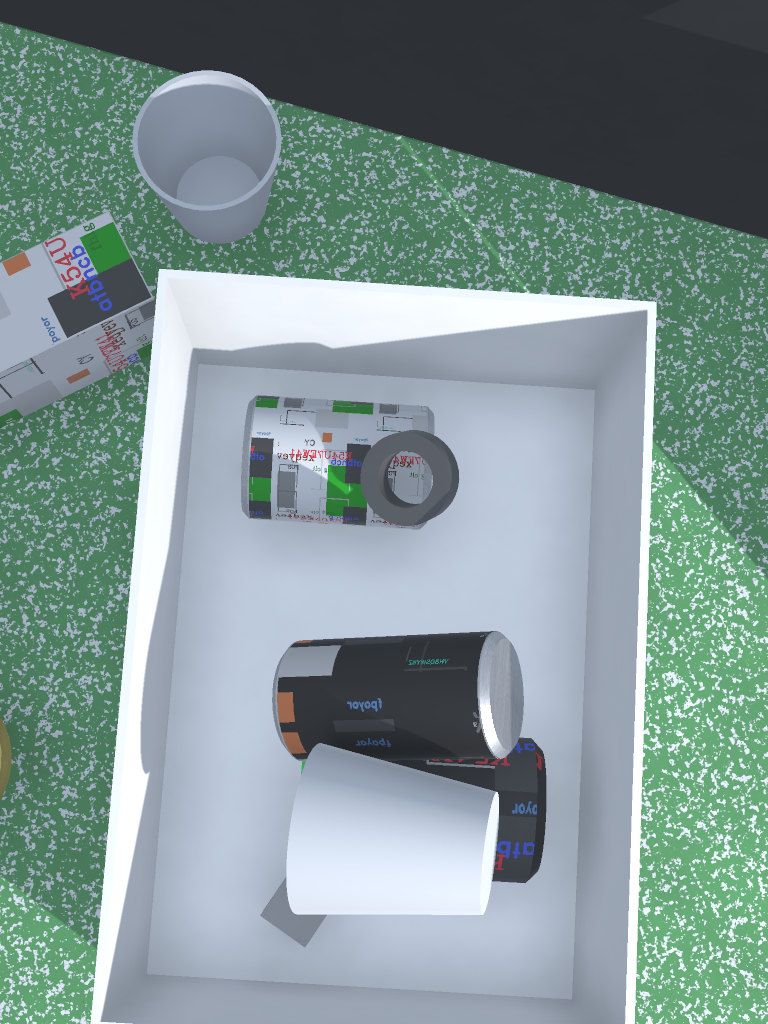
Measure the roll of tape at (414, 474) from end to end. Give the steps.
Real size: about 5.6 cm
Edges: (364, 495), (455, 459)
Size in the image = sqrt((455 - 364)^2 + (495 - 459)^2) = 98 px
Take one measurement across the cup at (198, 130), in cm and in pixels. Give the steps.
Real size: about 9.9 cm
Edges: (162, 85), (264, 212)
Size in the image = sqrt((264 - 162)^2 + (212 - 85)^2) = 163 px
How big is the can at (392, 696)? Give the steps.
Real size: about 13.3 cm
Edges: (272, 699), (523, 694)
Size in the image = sqrt((523 - 272)^2 + (699 - 694)^2) = 251 px
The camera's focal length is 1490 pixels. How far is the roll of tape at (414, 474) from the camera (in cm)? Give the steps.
Depth = focal length * real size / size in the image = 1490 * 5.6 / 98 = 85.1 cm
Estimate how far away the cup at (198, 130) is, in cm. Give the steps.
Depth = focal length * real size / size in the image = 1490 * 9.9 / 163 = 90.5 cm
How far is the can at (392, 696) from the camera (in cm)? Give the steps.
Depth = focal length * real size / size in the image = 1490 * 13.3 / 251 = 79.0 cm
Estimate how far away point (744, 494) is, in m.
0.935
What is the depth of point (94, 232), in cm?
85.4
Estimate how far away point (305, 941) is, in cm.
84.9
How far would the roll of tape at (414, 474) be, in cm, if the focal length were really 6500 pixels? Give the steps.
Depth = focal length * real size / size in the image = 6500 * 5.6 / 98 = 371.4 cm
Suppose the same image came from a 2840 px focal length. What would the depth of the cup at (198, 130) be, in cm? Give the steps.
Depth = focal length * real size / size in the image = 2840 * 9.9 / 163 = 172.5 cm
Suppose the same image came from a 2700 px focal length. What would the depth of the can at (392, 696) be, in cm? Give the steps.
Depth = focal length * real size / size in the image = 2700 * 13.3 / 251 = 143.1 cm
